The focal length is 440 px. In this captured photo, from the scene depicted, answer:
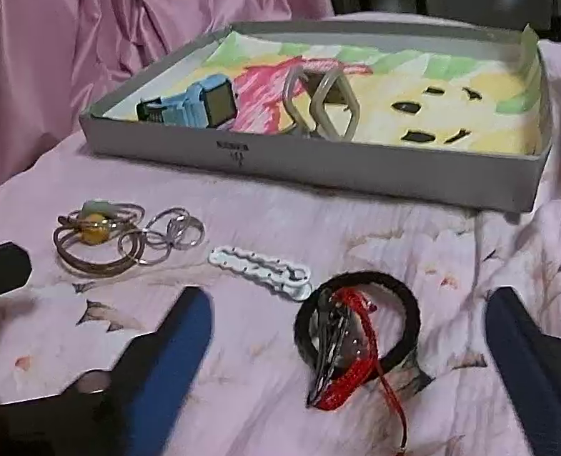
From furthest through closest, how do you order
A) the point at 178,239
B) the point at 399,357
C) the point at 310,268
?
the point at 178,239 > the point at 310,268 > the point at 399,357

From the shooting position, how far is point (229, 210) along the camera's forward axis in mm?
252

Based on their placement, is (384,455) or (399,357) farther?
(399,357)

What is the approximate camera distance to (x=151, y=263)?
220 mm

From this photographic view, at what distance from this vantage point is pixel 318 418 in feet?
0.48

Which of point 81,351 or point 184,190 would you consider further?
point 184,190

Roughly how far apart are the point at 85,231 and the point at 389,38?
34.9 centimetres

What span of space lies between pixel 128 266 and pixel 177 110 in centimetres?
13.6

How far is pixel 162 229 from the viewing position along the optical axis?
0.24 metres

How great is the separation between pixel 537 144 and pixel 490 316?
17.9 cm

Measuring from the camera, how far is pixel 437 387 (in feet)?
0.47

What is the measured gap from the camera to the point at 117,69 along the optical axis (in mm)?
843

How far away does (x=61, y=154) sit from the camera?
378mm

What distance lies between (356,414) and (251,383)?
0.04 m

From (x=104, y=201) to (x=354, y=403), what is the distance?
0.21 m

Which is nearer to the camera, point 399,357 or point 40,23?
point 399,357

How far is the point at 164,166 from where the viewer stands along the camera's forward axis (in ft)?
1.02

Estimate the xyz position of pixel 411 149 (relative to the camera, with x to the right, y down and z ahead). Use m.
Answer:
(0.067, -0.040, 0.214)

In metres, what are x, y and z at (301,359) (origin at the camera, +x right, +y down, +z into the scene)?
(0.008, 0.053, 0.174)

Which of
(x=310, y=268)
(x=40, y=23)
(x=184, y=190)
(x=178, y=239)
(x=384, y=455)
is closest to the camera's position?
(x=384, y=455)

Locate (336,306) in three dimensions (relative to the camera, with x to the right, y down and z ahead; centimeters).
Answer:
(2.3, 3.4, 18.7)

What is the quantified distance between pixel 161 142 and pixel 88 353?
170mm

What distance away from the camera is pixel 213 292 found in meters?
0.20
